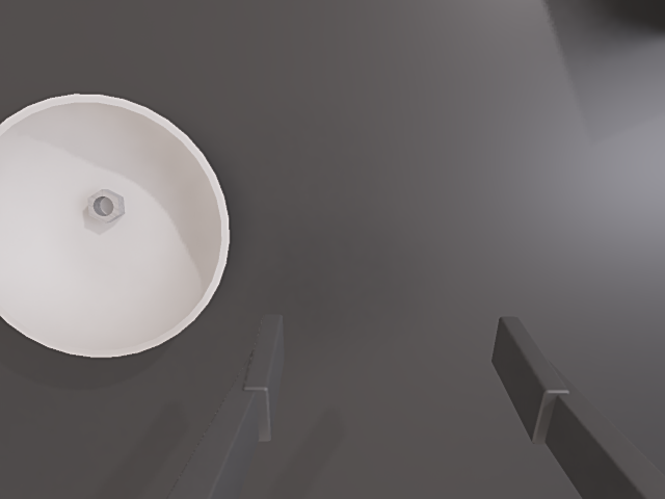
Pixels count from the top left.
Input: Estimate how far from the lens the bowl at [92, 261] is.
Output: Close to 0.208 meters.
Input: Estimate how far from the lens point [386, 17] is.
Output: Close to 0.205 meters.
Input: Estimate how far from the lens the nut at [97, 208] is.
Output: Close to 0.201 meters.
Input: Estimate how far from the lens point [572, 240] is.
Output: Close to 0.224 meters.
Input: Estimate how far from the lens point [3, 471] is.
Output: Close to 0.222 meters.
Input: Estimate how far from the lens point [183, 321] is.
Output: Close to 0.188 meters.
